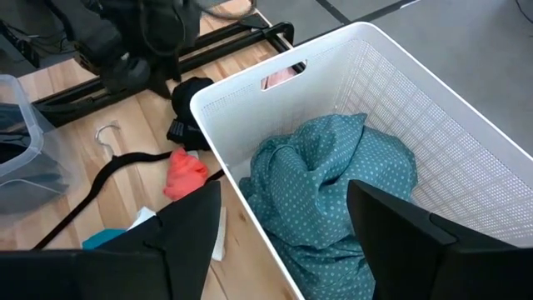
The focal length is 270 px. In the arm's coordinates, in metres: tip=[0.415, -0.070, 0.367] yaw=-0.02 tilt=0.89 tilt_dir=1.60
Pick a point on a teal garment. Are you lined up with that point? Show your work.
Teal garment: pixel (334, 192)
Spot straight below the gripper: (284, 268)
Gap right in the picture ≈ 0.056 m
Gap up in the picture ≈ 0.067 m
Picture right, in the arm's axes = (cos(yaw), sin(yaw)) = (cos(-0.02), sin(-0.02)) = (1.000, -0.020)
Picture up, in the arm's axes = (-sin(yaw), cos(yaw)) = (0.020, 1.000)
Move = gap right · picture right + gap up · picture up = 0.056 · (1.000, -0.020) + 0.067 · (0.020, 1.000) = (0.057, 0.066) m
Goal = tip + move = (0.415, -0.070) + (0.057, 0.066) = (0.472, -0.004) m
Distance to move = √(0.057² + 0.066²) = 0.087 m
Lined up (within 0.02 m)? 0.087 ≥ 0.02, so no
